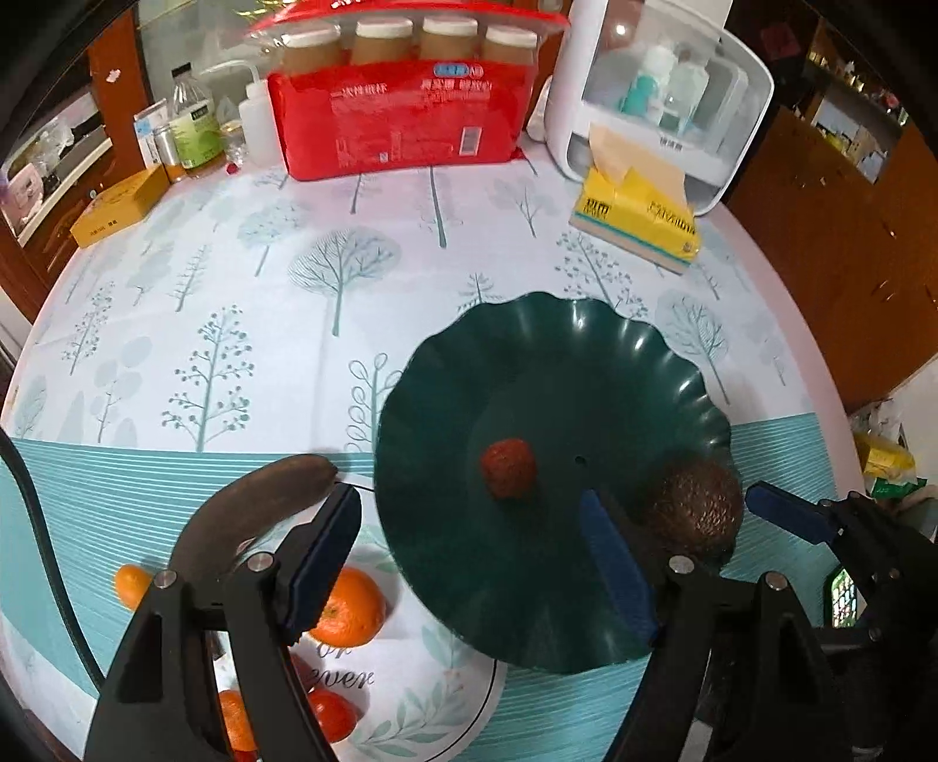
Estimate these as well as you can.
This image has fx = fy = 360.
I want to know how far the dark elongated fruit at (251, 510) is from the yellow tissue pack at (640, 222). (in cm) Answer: 39.4
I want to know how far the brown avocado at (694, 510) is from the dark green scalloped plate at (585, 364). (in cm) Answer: 12.9
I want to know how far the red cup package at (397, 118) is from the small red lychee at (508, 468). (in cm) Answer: 35.9
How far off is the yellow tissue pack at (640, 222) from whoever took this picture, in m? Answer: 0.298
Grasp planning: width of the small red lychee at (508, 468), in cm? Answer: 2.9
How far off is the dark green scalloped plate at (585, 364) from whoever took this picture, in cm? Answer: 24.7
